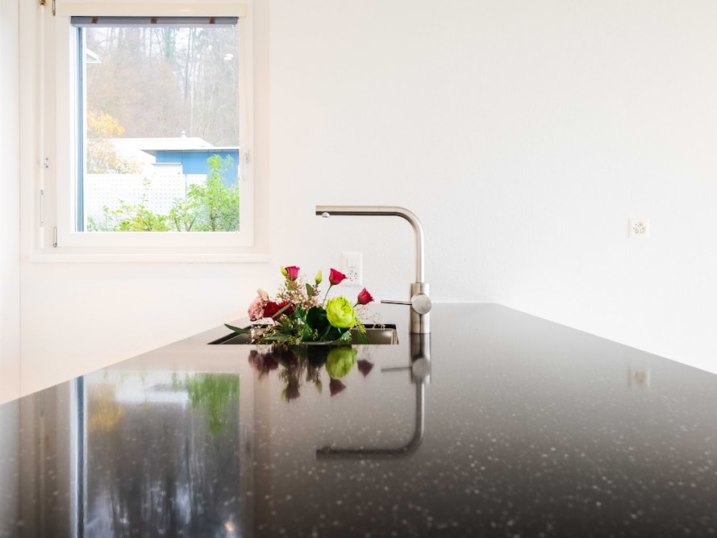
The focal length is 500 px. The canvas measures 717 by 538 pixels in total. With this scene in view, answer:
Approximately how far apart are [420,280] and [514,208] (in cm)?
90

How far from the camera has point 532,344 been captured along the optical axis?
37.8 inches

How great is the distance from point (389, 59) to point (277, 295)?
4.02ft

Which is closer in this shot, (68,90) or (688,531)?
(688,531)

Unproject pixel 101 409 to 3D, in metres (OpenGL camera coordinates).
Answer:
(-0.27, -0.15, -0.54)

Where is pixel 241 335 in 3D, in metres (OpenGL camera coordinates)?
(-0.30, -0.17, -1.28)

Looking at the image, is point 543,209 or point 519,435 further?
point 543,209

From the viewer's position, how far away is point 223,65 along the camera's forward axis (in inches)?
82.4

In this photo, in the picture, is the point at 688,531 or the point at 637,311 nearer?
the point at 688,531

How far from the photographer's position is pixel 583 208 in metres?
1.96

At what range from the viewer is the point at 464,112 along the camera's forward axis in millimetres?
1964

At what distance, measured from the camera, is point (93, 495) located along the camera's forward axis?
1.04 feet

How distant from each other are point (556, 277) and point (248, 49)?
153 cm

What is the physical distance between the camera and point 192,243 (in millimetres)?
2064

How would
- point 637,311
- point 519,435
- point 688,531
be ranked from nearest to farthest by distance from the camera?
point 688,531, point 519,435, point 637,311

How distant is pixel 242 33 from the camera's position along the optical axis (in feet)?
6.67

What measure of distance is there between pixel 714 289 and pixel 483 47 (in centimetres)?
132

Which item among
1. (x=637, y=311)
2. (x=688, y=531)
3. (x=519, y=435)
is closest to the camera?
(x=688, y=531)

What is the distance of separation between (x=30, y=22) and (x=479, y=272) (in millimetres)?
2056

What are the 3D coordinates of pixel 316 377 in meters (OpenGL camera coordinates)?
(-0.06, -0.15, -0.71)

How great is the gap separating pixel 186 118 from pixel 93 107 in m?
0.40

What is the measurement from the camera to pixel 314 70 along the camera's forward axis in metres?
1.97

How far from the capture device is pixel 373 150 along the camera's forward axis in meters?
1.97
